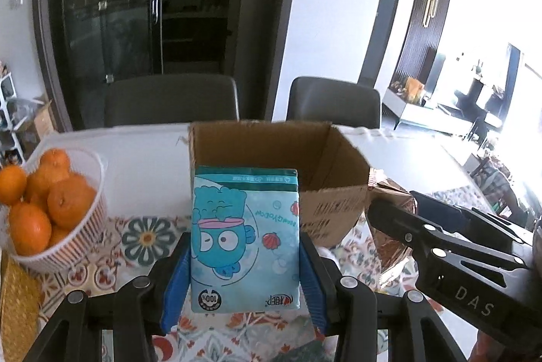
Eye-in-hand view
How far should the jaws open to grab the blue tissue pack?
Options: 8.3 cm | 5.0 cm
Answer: 5.0 cm
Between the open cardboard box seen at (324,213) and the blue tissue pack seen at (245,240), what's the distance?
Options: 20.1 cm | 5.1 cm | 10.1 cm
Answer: 20.1 cm
